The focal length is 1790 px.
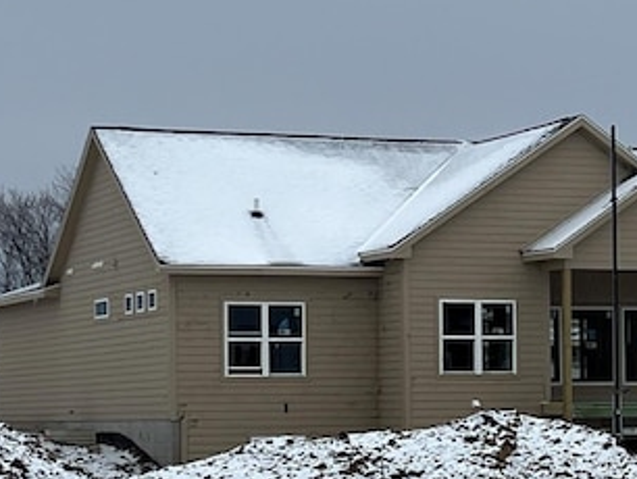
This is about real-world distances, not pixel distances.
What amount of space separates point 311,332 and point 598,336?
5.72 meters

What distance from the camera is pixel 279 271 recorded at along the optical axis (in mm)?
31051

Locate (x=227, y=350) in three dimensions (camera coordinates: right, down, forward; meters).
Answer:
(-1.56, 1.92, 30.89)

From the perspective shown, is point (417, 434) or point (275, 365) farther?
point (275, 365)

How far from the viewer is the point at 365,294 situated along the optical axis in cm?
3194

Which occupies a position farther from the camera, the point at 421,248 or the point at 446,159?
the point at 446,159

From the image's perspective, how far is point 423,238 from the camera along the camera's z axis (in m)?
30.7

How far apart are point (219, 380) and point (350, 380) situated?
2442 millimetres

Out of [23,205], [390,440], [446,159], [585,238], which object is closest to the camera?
[390,440]

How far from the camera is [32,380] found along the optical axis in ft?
128

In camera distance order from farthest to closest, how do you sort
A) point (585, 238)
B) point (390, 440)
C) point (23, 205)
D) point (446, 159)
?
point (23, 205)
point (446, 159)
point (585, 238)
point (390, 440)

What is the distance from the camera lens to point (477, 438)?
1017 inches

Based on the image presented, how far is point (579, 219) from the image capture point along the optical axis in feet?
102

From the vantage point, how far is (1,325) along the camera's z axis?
41718mm

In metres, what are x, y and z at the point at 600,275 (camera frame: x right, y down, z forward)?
(5.26, 0.67, 33.10)

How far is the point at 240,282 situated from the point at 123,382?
11.6ft

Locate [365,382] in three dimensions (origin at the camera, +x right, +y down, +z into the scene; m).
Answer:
(0.83, 2.54, 31.74)

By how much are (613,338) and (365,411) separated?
4.61 meters

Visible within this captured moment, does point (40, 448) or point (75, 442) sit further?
point (75, 442)

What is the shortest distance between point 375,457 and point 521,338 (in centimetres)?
694

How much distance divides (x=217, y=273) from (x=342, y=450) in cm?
631

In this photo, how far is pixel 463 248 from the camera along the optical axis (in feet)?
102

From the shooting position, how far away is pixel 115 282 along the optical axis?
3401cm
